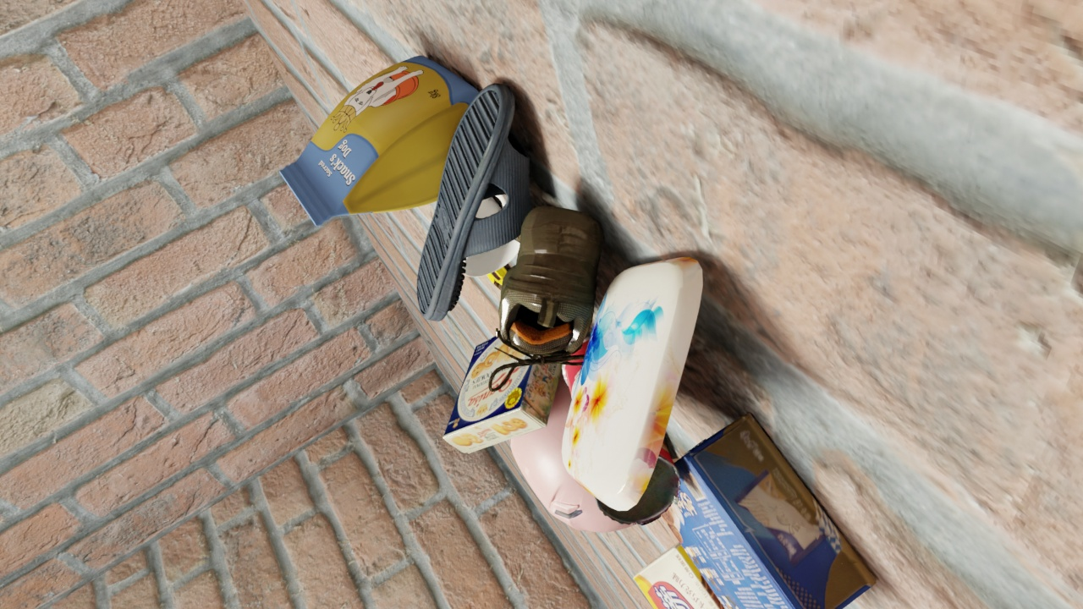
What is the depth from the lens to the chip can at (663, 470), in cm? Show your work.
Opposite edges: (579, 366), (620, 525)
True size across the line of sight ≈ 15.0 cm
Size in pixels = sqrt((620 - 579)^2 + (525 - 366)^2) = 164 px
Focal length ≈ 780 px
Distance from the camera = focal length * true size / size in pixels = 780 * 15.0 / 164 = 71.3 cm
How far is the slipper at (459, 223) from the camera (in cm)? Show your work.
Opposite edges: (498, 84), (438, 321)
True size across the line of sight ≈ 24.1 cm
Size in pixels = sqrt((498 - 438)^2 + (321 - 84)^2) = 244 px
Distance from the camera = focal length * true size / size in pixels = 780 * 24.1 / 244 = 77.0 cm
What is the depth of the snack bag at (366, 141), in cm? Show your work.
Opposite edges: (448, 69), (315, 225)
True size across the line of sight ≈ 21.7 cm
Size in pixels = sqrt((448 - 315)^2 + (225 - 69)^2) = 205 px
Distance from the camera = focal length * true size / size in pixels = 780 * 21.7 / 205 = 82.6 cm
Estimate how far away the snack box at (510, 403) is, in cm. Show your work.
Opposite edges: (501, 341), (460, 451)
True size across the line of sight ≈ 13.9 cm
Size in pixels = sqrt((501 - 460)^2 + (451 - 341)^2) = 117 px
Distance from the camera = focal length * true size / size in pixels = 780 * 13.9 / 117 = 92.7 cm
